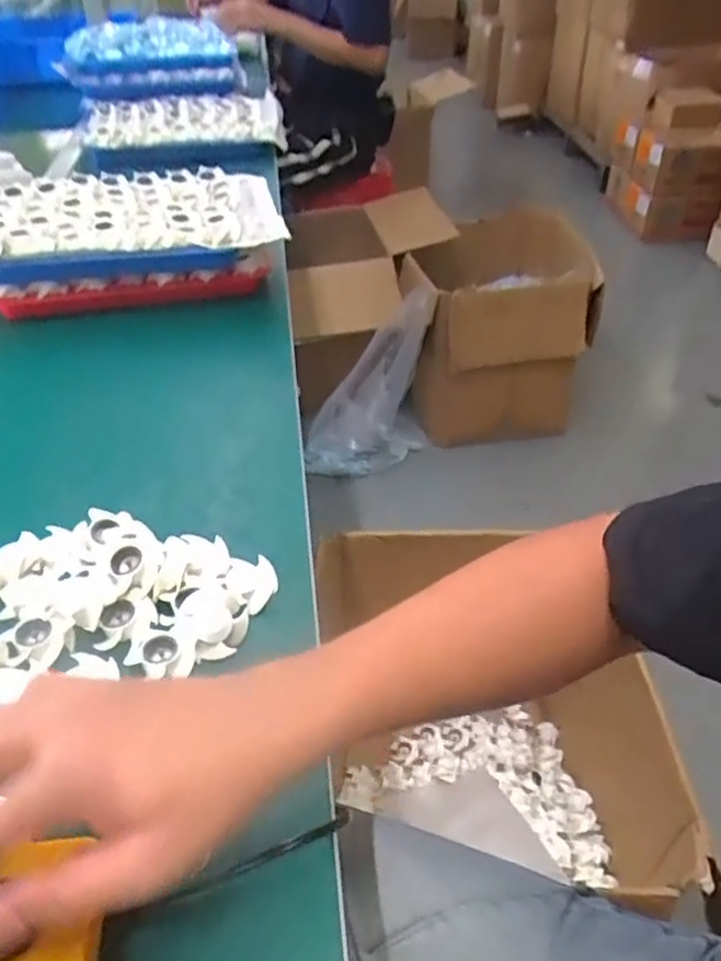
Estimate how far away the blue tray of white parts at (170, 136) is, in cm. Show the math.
Edges: (82, 139), (282, 123)
Physical span ≈ 38.0 cm
Span in the image = √((282 − 82)² + (139 − 123)²) = 201 px
Focal length ≈ 730 px
Distance = focal length × physical span ÷ span in the image = 730 × 38.0 ÷ 201 = 138.0 cm
